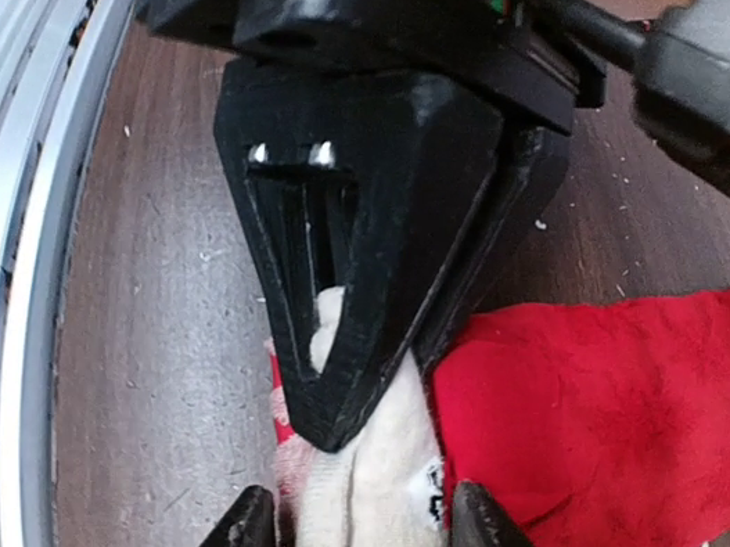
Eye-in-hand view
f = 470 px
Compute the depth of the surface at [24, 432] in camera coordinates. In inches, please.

Roughly 4.6 in.

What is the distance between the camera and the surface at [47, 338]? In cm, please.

Roughly 12.8 cm.

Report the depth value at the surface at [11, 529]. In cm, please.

Roughly 10.4 cm.

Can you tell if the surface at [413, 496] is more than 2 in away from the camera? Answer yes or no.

Yes.

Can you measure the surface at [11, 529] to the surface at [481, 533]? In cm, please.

Roughly 14.0 cm.

